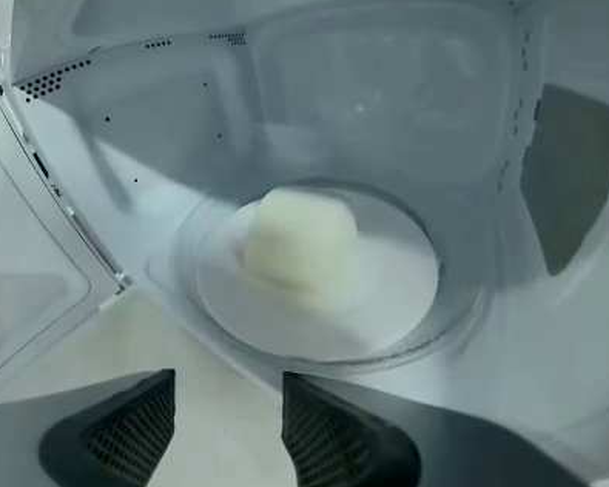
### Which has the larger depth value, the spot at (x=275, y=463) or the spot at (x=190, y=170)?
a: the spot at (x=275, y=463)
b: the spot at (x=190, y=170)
b

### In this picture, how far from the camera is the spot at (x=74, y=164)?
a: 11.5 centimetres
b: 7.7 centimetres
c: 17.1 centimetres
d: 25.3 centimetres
a

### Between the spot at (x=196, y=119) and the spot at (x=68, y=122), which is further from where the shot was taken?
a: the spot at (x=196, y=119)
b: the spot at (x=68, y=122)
a

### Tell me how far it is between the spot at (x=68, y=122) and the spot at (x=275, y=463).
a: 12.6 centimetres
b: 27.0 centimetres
b

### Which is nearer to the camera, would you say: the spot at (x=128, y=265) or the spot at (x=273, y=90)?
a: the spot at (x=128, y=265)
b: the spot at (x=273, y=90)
a

